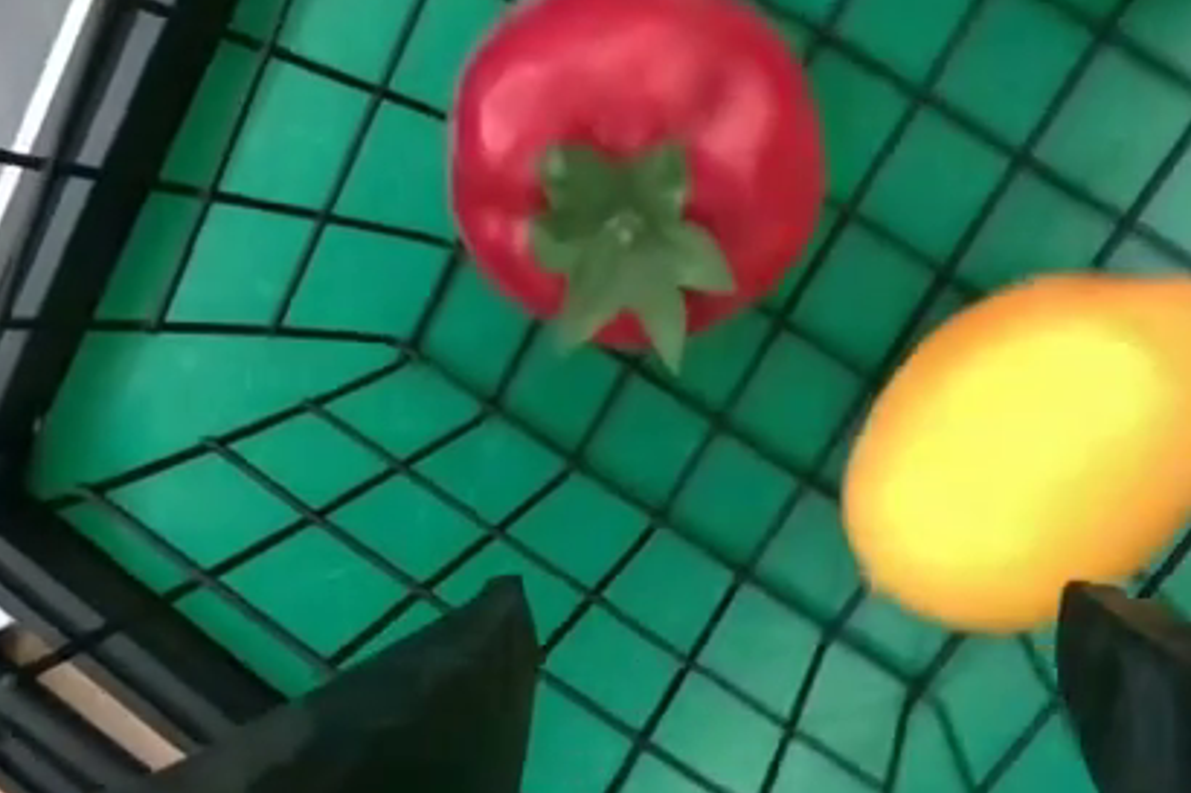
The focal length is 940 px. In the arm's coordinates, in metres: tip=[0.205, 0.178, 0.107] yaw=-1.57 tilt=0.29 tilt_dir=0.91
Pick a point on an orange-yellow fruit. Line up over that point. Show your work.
Orange-yellow fruit: pixel (1041, 448)
Where the gripper would land: (850, 514)
Offset right in the picture ≈ 0.030 m
Offset up in the picture ≈ 0.013 m
Picture right, in the arm's axes = (cos(yaw), sin(yaw)) = (cos(-1.57), sin(-1.57)) = (0.001, -1.000)
Picture up, in the arm's axes = (-sin(yaw), cos(yaw)) = (1.000, 0.001)
Move = offset right × picture right + offset up × picture up = 0.030 × (0.001, -1.000) + 0.013 × (1.000, 0.001) = (0.013, -0.030) m
New position = tip + move = (0.205, 0.178) + (0.013, -0.030) = (0.218, 0.148) m
Distance to move = √(0.013² + (-0.030)²) = 0.033 m
Lined up before moving (within 0.02 m)? 0.033 ≥ 0.02, so no
